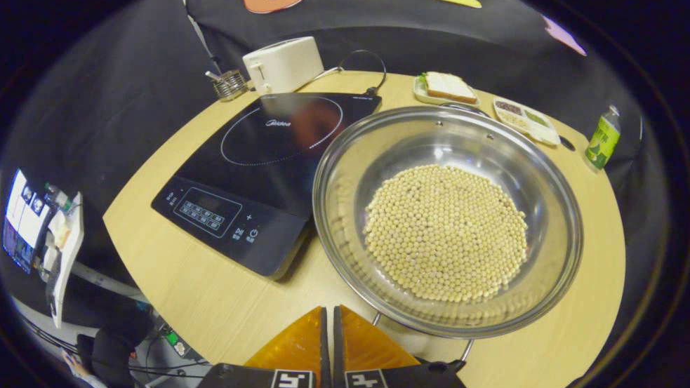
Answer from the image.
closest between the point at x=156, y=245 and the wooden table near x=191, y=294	wooden table near x=191, y=294
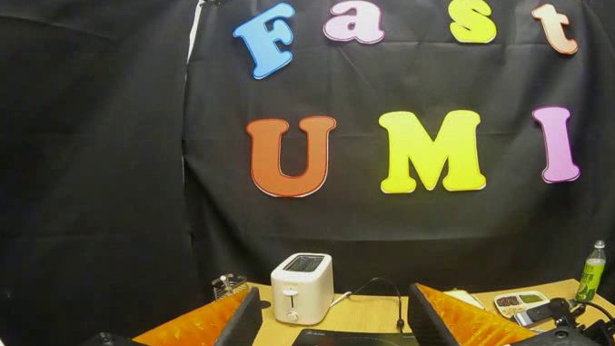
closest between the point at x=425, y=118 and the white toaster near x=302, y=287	white toaster near x=302, y=287
